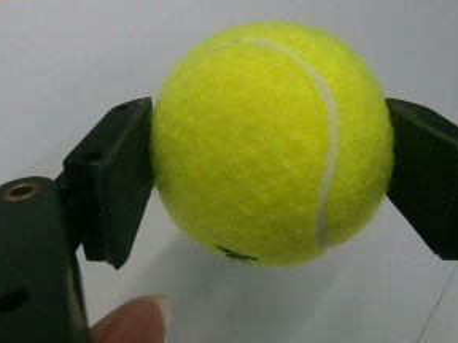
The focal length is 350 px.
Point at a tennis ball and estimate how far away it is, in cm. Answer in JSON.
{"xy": [271, 129], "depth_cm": 8.0}
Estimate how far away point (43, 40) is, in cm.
20.4
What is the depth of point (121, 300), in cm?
14.4
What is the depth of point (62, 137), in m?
0.176
